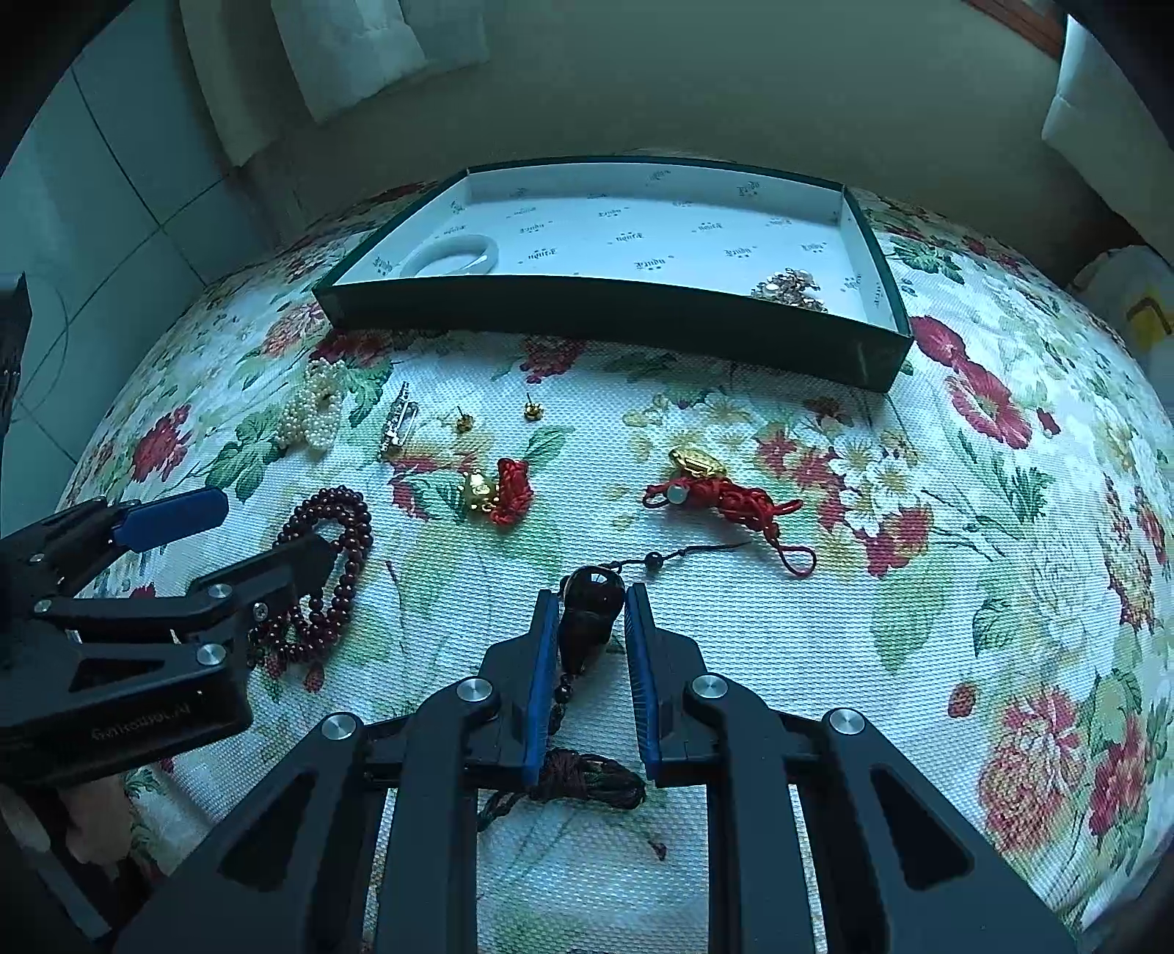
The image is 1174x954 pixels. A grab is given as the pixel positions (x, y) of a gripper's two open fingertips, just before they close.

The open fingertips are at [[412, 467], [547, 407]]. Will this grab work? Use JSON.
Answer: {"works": false, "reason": "misses"}

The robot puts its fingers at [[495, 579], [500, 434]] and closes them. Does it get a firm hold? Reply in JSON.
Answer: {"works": true}

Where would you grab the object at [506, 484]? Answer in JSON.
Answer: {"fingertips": [[497, 436], [501, 576]]}

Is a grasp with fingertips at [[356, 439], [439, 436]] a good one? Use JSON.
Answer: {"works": true}

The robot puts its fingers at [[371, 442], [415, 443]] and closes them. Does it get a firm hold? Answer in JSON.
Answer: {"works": true}

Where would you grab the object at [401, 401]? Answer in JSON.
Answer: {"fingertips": [[373, 425], [428, 423]]}

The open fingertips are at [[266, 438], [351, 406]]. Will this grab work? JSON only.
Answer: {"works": true}

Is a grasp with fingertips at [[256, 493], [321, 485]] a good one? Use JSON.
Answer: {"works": false, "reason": "misses"}

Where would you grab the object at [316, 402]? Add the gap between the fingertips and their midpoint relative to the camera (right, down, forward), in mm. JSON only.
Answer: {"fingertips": [[279, 412], [365, 398]], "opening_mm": 66, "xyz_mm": [-147, -46, 207]}

